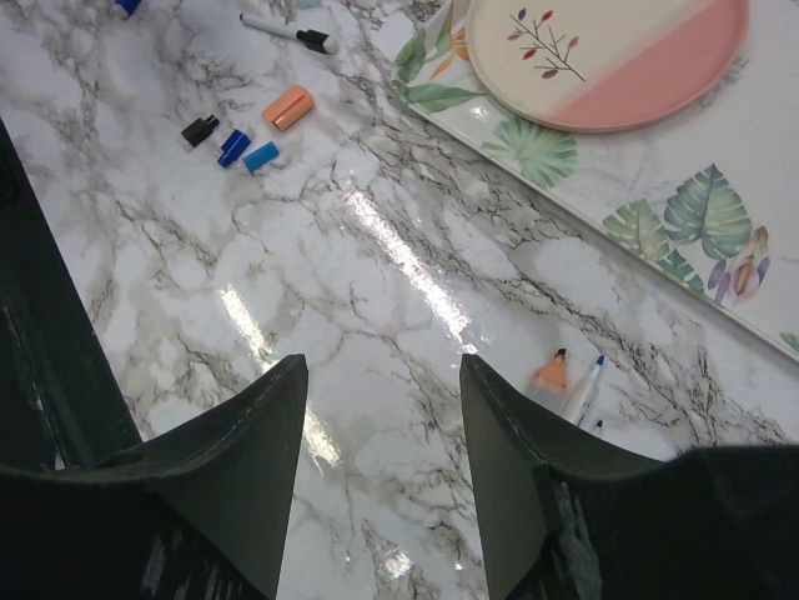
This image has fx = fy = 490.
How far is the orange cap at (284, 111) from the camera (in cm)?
42.6
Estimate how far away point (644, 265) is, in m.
0.34
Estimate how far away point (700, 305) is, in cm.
32.6
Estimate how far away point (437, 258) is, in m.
0.37
